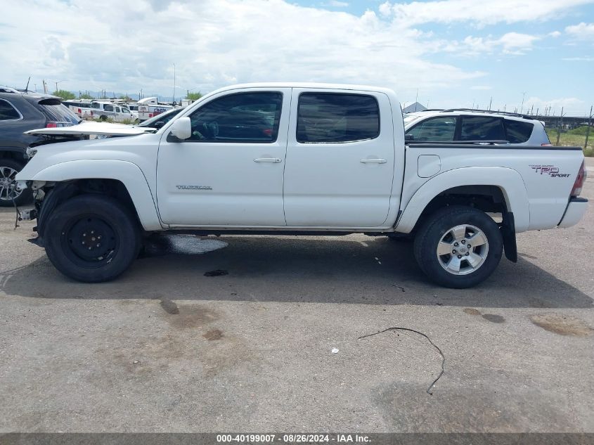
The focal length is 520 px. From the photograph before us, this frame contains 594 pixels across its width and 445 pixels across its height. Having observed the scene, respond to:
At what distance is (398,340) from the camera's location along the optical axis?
4.27m

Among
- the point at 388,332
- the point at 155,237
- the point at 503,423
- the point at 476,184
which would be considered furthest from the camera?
the point at 155,237

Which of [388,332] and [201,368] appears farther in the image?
[388,332]

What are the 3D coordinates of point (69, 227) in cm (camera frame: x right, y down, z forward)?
(-230, 5, 532)

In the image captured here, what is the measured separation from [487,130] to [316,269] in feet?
16.2

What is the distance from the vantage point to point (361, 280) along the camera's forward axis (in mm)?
5738

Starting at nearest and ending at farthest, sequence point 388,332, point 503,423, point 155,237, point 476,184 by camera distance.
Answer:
point 503,423, point 388,332, point 476,184, point 155,237

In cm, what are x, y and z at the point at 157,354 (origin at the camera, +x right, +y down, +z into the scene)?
(-105, 99, 394)

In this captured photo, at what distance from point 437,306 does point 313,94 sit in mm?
2447

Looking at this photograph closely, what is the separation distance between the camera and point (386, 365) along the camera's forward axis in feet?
12.7

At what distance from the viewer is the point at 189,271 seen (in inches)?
232

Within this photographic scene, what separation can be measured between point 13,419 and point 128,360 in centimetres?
86

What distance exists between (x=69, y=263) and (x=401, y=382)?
353 cm

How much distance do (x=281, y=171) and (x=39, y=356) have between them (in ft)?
8.73

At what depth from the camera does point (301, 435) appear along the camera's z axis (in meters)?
3.05

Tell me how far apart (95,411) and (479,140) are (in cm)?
783

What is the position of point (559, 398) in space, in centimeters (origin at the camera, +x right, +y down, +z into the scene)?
(177, 118, 352)

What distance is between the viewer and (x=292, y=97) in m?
5.32

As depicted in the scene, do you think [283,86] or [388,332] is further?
[283,86]

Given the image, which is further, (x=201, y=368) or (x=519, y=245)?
(x=519, y=245)

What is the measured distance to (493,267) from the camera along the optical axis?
5.46 m

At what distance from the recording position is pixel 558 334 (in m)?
4.52

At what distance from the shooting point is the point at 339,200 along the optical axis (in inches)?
208
